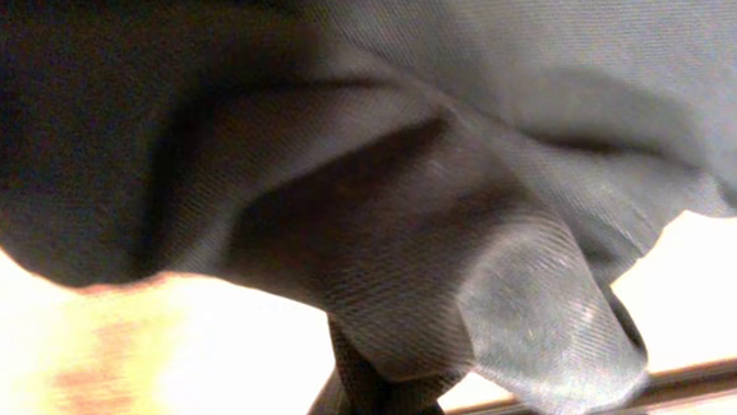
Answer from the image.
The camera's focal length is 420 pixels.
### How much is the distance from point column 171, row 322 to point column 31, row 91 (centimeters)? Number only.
8.4

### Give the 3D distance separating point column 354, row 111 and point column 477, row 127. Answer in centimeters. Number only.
3.3

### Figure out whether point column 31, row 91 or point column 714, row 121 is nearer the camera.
point column 31, row 91

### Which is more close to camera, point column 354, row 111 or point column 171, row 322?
point column 354, row 111

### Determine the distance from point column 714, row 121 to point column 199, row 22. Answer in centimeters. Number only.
13.6

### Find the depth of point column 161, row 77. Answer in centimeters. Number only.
8.5

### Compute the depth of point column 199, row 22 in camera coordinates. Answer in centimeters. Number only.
8.1

